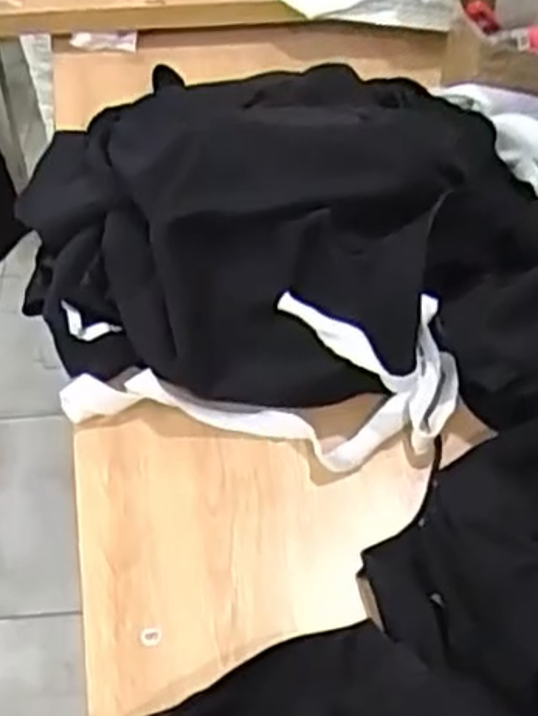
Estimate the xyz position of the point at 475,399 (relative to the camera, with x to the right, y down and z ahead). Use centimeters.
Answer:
(14.2, 2.9, 64.1)

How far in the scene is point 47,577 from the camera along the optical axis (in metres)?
1.382

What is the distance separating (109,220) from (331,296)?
0.189 m

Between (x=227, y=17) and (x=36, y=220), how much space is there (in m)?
0.405

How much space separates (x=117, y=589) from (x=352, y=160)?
349 millimetres

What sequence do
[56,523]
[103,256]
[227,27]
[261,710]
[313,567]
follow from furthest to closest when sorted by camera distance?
[56,523] → [227,27] → [103,256] → [313,567] → [261,710]

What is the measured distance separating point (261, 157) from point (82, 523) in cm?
29.9

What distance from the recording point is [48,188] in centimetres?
79.9

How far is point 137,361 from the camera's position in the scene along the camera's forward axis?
26.68 inches

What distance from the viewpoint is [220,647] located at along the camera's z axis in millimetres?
534

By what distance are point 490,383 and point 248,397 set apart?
167 mm

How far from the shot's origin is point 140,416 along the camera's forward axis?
65.7cm

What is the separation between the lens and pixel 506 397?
0.632 metres

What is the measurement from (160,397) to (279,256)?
13.3 centimetres

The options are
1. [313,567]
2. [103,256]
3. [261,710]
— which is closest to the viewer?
[261,710]

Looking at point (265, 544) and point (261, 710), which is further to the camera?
point (265, 544)

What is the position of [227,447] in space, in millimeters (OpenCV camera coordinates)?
(-29, 62, 641)

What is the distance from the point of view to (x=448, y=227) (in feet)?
2.277

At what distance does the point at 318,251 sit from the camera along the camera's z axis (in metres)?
0.674

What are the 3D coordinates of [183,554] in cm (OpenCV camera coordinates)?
(-5.4, 12.5, 58.5)

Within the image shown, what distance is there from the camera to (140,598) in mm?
563
